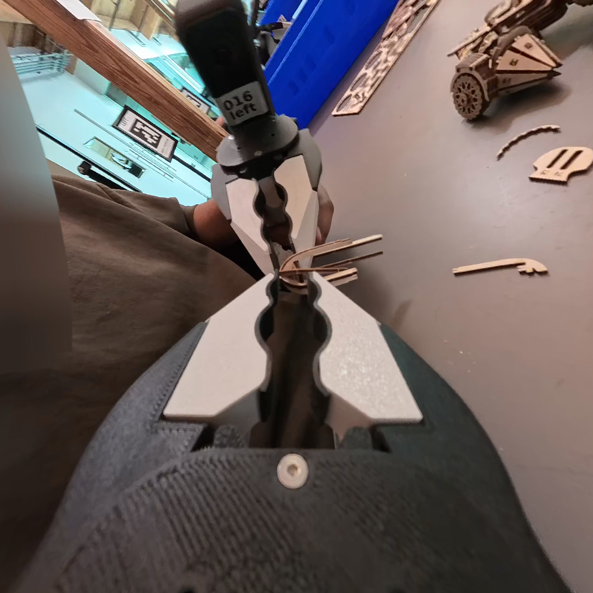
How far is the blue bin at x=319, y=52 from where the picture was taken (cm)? 45.1
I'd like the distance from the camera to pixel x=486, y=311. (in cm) 15.6
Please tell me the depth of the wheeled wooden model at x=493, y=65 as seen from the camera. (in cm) 18.9
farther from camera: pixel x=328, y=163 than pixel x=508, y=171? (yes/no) Yes
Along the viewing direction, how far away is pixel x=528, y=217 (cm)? 15.9
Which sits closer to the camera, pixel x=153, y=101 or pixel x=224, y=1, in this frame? pixel x=224, y=1
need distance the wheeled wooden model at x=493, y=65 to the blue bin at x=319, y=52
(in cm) 38.5
